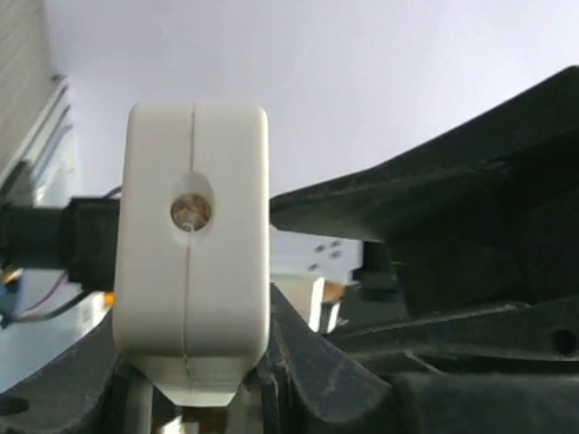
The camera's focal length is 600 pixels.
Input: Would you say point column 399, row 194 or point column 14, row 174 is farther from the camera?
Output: point column 14, row 174
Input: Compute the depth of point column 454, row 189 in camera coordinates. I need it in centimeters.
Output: 22.5
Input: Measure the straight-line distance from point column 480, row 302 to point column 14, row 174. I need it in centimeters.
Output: 50.4
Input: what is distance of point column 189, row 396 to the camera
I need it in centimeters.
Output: 11.4
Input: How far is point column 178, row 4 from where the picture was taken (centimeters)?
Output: 74.0
